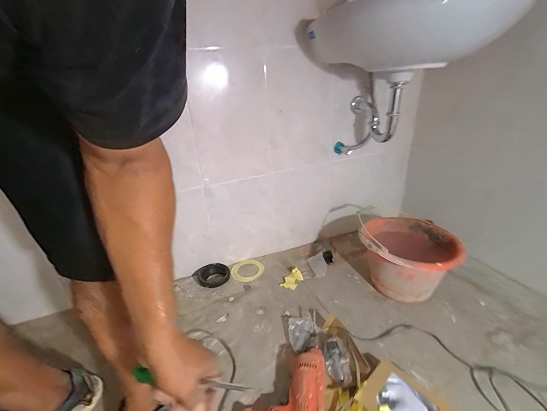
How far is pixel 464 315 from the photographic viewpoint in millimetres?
803

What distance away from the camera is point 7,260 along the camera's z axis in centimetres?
76.8

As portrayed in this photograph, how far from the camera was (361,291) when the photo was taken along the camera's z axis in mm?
890

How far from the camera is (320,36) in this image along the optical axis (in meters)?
0.907

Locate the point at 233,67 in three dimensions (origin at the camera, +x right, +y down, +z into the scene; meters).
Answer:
(-0.127, -0.441, 0.838)

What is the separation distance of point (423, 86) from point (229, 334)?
1015 mm

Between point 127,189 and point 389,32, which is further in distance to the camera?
point 389,32

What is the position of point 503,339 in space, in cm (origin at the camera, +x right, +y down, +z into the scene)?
(62.2, 36.0, 70.7)

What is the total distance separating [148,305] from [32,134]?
0.842ft

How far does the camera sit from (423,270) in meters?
0.745

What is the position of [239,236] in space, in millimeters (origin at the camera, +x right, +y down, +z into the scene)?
(-135, 123, 1041)

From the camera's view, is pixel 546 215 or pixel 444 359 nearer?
pixel 444 359

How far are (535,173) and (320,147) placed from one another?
67.4cm

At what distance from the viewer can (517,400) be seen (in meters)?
0.566

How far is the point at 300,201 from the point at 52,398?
33.77 inches

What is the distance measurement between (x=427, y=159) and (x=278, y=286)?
2.658 feet

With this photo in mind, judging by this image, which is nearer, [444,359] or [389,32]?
[444,359]

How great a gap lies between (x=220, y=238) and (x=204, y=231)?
2.69 inches

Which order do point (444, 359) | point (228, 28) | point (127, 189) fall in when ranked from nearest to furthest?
point (127, 189), point (444, 359), point (228, 28)

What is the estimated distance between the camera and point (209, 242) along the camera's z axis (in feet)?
3.301

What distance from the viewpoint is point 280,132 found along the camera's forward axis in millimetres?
893

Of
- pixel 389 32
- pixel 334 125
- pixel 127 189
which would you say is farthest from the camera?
pixel 334 125

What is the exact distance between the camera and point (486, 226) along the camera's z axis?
1.072 metres
